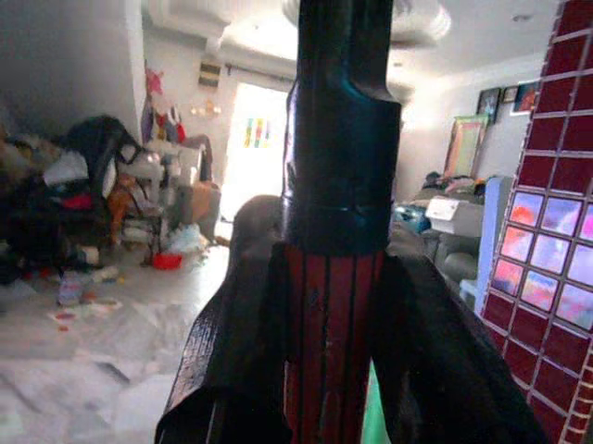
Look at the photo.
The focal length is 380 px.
Let me know the depth of the point at [337, 351]. No need to be exact. -> 8 cm.
please estimate depth for the red handle located at [329, 323]
No need to be exact. -> 8 cm.
what depth is the point at [561, 75] at
No need to be exact. -> 49 cm.
Depth of the point at [373, 162] from the viewer? No need to be exact. -> 7 cm.
what is distance of the point at [574, 116] to the camera
No need to be exact. -> 47 cm.
